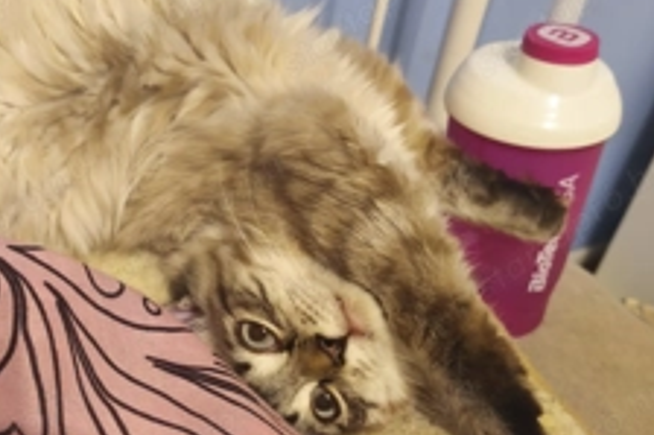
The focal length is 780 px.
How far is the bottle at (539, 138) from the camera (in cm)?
47.4
